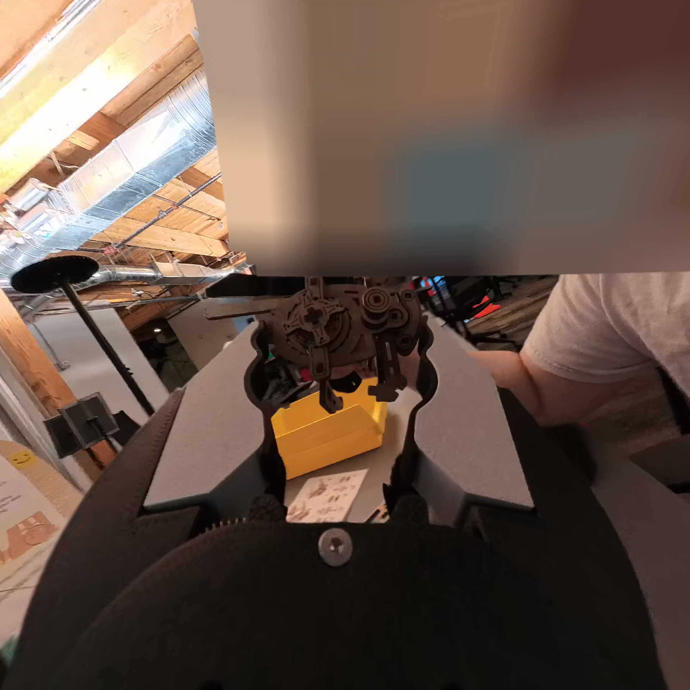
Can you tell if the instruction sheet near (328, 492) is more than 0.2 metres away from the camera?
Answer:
Yes
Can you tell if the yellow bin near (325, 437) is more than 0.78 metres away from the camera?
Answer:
No
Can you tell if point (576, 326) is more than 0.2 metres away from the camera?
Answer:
Yes
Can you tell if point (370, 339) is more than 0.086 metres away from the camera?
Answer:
Yes
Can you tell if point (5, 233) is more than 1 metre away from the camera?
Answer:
Yes
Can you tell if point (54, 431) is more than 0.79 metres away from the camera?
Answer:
Yes
